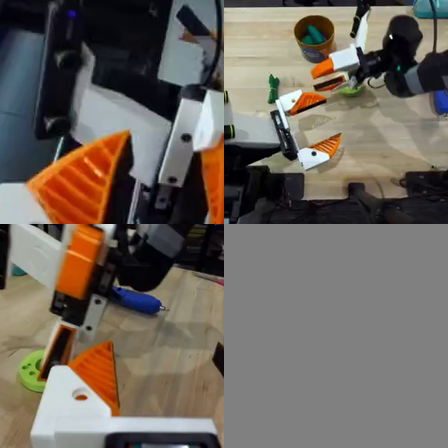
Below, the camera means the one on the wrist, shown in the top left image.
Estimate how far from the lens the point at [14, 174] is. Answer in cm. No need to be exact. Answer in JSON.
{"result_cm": 303}

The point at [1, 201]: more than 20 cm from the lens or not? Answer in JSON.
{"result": false}

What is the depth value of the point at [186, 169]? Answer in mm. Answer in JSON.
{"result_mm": 311}

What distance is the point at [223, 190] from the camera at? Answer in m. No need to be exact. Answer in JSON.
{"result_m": 0.22}

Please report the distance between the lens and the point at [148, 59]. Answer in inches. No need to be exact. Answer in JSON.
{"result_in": 121}

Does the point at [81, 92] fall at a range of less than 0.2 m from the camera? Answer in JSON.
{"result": false}

